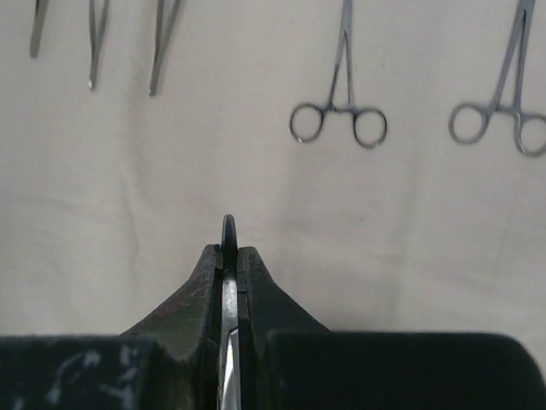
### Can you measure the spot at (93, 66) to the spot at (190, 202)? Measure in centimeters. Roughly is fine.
13

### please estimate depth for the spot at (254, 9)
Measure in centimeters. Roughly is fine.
32

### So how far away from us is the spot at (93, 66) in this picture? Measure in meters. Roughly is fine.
0.33

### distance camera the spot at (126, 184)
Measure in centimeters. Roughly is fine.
32

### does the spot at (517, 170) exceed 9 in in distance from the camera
yes

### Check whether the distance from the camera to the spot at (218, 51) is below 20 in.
yes

